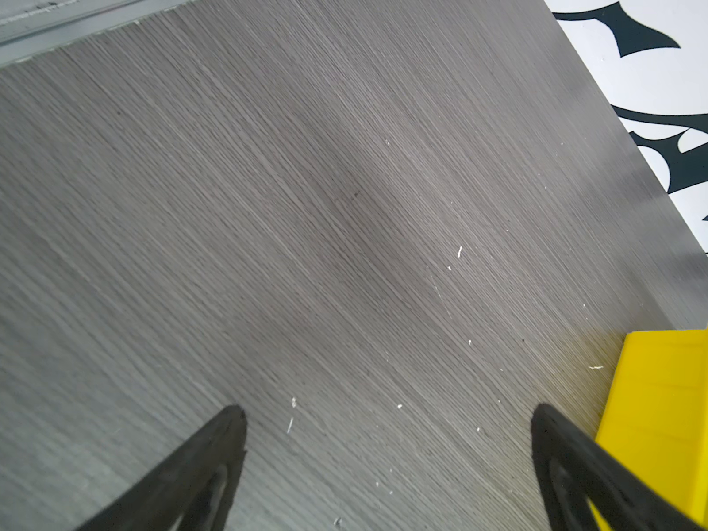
Find the distance between pixel (195, 127) and the camera. Give it in centimetres.
Answer:
18.6 cm
Between pixel (502, 437) and pixel (410, 310), how far is it? Give it in centimetres.
Answer:
11.7 cm
Out of pixel (328, 140) and pixel (316, 498), which is closer in?
Answer:
Pixel (316, 498)
How far do you reckon pixel (316, 498) is from pixel (195, 127)? Give it in centimetres.
Answer:
21.2 cm
Quick one: pixel (502, 437) nearer the lens than pixel (273, 333)? Answer yes or no.
Answer:
No
Is the camera more than 42 cm away from pixel (410, 310)? Answer yes or no.
Answer:
No
Work out how far pixel (216, 158) is from the camera's viewpoint. Give it in centimetres.
Answer:
18.7 cm
